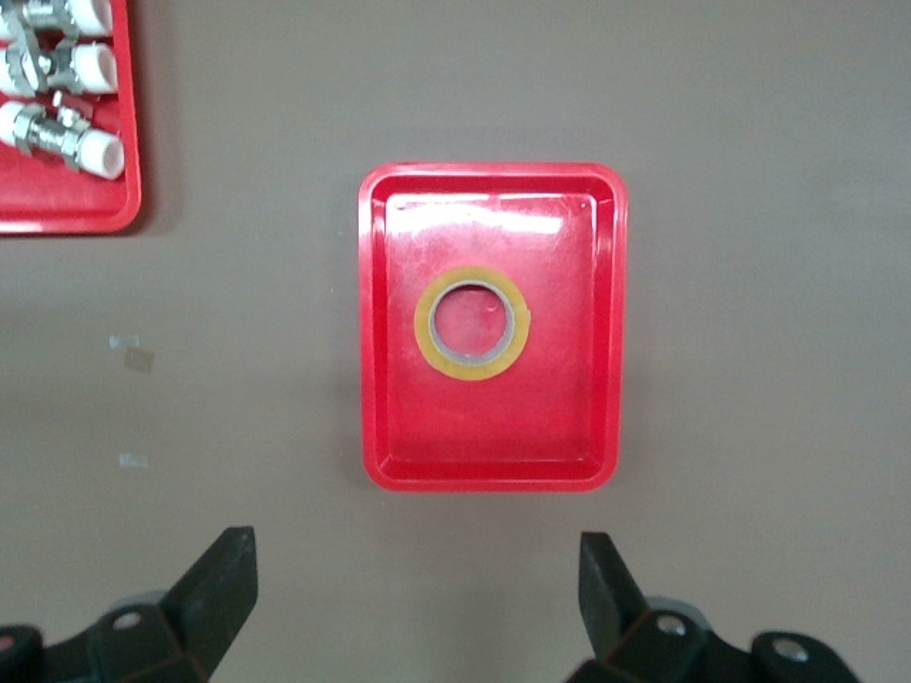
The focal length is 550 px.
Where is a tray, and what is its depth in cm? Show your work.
Position in the image: (395, 413)
Edges: (493, 164), (493, 491)
Size in the image = 491 - 164 = 327 px
Actual size ≈ 33.0 cm
Depth = focal length × actual size / size in the image = 550 × 33.0 / 327 = 55.5 cm
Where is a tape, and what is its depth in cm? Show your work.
Position in the image: (470, 322)
Edges: (420, 297), (522, 348)
Size in the image = √((522 - 420)² + (348 - 297)²) = 114 px
Actual size ≈ 11.6 cm
Depth = focal length × actual size / size in the image = 550 × 11.6 / 114 = 56.0 cm
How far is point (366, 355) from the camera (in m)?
0.556
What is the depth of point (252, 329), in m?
0.583
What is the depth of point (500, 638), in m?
0.625
